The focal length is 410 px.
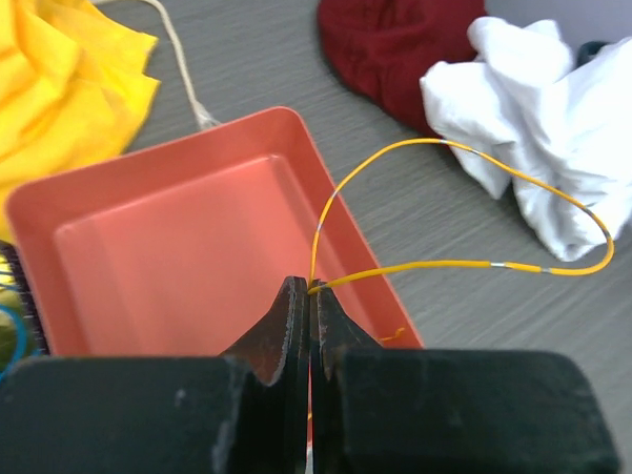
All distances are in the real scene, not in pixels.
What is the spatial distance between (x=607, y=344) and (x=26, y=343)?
411 millimetres

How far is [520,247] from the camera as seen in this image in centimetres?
34.5

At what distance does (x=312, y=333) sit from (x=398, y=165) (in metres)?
0.279

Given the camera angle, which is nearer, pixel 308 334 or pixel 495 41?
pixel 308 334

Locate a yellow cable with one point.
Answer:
(443,264)

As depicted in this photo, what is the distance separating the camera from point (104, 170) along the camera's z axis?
0.250 meters

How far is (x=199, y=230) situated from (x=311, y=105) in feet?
0.477

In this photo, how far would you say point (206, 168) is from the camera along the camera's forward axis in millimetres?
304

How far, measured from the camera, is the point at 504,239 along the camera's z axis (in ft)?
1.132

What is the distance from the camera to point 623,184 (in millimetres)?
279

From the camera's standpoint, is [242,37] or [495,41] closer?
[495,41]

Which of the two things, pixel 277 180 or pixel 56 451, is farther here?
pixel 277 180

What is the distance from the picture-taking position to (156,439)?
3.0 centimetres

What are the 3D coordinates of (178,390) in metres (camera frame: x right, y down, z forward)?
(-0.011, 0.012, 0.032)

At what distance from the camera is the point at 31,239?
0.241m

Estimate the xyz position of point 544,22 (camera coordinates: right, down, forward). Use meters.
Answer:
(0.185, -0.174, 0.331)

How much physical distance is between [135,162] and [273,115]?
94 mm

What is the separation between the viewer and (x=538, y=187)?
308 mm
